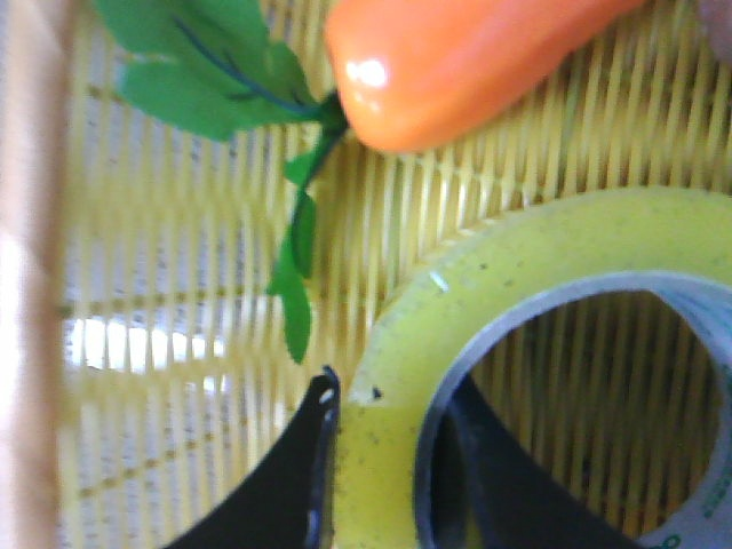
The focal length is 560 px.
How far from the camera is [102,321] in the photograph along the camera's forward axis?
134 millimetres

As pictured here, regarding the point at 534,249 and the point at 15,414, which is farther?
the point at 15,414

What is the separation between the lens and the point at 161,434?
149mm

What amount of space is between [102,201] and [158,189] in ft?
0.047

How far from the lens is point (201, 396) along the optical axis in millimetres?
157

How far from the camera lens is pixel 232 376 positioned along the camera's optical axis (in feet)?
0.535

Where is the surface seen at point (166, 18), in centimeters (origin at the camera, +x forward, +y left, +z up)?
(13.0, 4.7, 5.6)

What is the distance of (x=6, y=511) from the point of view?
0.124 metres

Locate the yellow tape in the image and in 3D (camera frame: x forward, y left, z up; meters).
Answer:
(538, 253), at (0.088, -0.026, 0.001)

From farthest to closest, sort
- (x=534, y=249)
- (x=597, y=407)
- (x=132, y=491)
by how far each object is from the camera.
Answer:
1. (x=597, y=407)
2. (x=132, y=491)
3. (x=534, y=249)

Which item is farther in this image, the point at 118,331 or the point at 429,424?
the point at 118,331

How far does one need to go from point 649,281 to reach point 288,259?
10.3 centimetres

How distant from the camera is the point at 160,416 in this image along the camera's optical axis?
0.148 m

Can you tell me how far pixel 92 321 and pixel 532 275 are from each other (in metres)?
0.101

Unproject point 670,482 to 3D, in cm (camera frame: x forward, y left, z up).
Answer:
(16.2, -8.6, -6.3)

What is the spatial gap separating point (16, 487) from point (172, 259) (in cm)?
6.1

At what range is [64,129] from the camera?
0.120m

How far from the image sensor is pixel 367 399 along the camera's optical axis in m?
0.090
